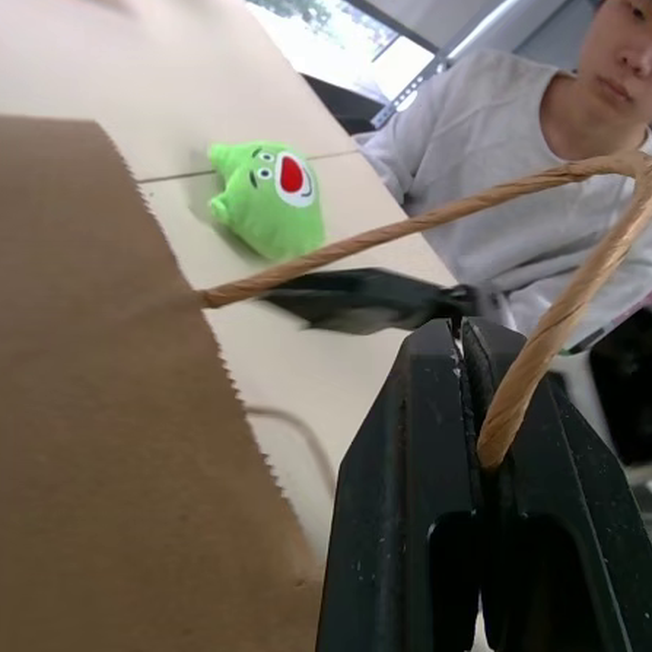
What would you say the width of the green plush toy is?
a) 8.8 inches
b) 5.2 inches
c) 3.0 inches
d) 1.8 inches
c
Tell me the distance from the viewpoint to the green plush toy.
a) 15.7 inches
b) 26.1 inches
a
